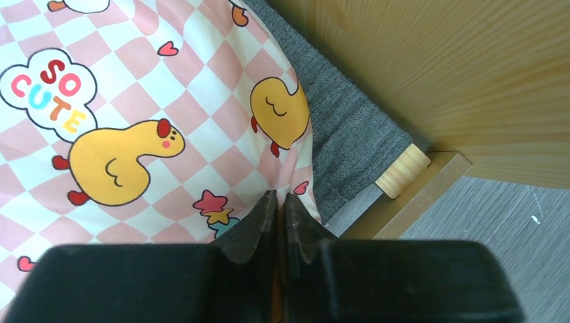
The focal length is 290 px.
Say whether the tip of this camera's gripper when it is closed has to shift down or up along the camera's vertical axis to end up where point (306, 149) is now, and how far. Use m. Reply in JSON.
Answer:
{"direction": "up", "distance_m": 0.025}

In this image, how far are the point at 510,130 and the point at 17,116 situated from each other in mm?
203

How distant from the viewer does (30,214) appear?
0.135 metres

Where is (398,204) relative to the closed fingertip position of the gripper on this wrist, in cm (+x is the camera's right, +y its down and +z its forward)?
(6.2, 0.4, 0.4)

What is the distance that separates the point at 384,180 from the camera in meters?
0.162

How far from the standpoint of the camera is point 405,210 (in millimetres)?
143

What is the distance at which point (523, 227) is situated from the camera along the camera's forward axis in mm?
230

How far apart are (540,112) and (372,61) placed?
0.072m

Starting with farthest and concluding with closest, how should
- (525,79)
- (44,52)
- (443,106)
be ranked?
(44,52) → (443,106) → (525,79)

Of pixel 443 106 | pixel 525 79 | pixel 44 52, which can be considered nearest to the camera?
pixel 525 79

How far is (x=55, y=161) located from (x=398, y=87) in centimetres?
16.6

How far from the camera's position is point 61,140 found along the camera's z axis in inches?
5.36

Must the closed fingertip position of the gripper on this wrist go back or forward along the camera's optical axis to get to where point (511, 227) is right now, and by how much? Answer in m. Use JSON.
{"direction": "forward", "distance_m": 0.081}

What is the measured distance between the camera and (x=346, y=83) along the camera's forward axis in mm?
162

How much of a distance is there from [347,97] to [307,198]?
61 millimetres

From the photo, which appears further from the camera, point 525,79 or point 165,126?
point 165,126

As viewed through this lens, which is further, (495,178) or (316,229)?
(495,178)

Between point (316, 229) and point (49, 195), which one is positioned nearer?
point (316, 229)

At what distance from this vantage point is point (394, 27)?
9.8 cm

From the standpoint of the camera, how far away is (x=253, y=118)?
0.482 feet

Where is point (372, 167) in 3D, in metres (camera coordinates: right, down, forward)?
(0.049, 0.002, 0.161)

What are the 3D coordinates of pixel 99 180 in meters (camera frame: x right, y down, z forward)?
(-0.088, 0.008, 0.137)

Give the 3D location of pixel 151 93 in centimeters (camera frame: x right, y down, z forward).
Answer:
(-6.4, -3.3, 13.9)

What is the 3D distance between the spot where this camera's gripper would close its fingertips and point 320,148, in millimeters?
39

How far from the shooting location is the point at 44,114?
135 mm

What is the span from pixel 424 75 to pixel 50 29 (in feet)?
0.558

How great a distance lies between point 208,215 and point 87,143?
0.066 meters
